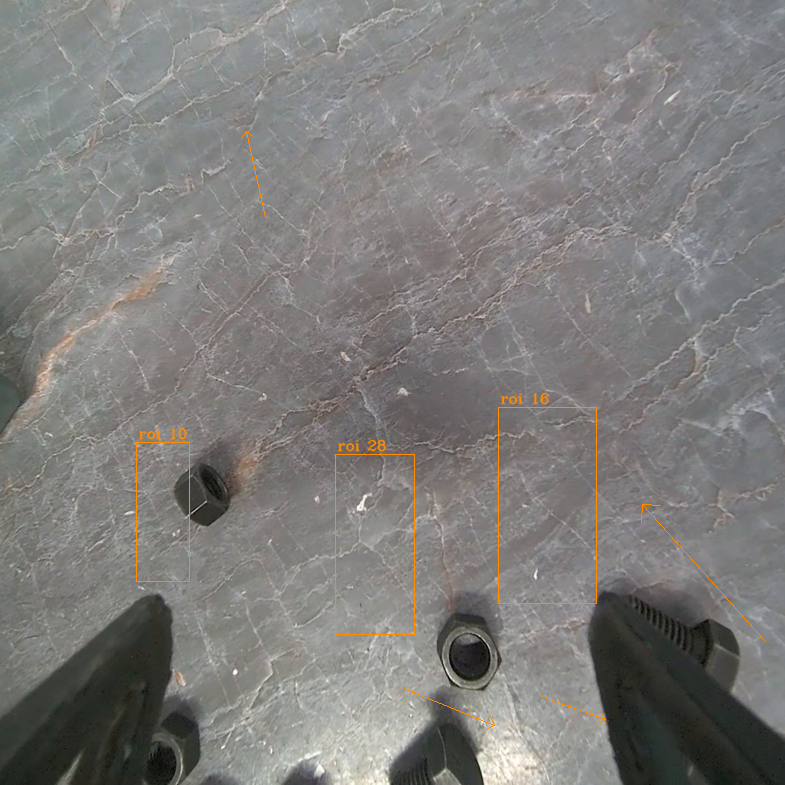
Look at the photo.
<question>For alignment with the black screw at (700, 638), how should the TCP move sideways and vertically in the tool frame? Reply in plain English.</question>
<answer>Depth aside, aligning with the black screw at (700, 638) needs a move of 4.3in right and 2.1in down.</answer>
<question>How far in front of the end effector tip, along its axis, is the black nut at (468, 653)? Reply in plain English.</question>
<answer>For the fingertips to be even with the black nut at (468, 653), the arm must advance 1.7in.</answer>
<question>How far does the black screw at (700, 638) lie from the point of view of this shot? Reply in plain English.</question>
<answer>From the viewpoint of this photo, the black screw at (700, 638) is 5.9in away.</answer>
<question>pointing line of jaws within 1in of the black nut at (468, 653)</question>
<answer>nope</answer>
